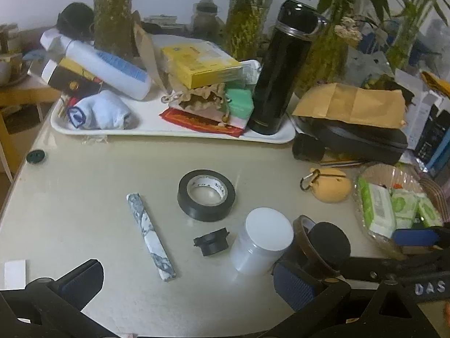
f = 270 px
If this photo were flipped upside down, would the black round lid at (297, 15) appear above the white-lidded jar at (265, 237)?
no
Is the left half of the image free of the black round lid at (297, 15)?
yes
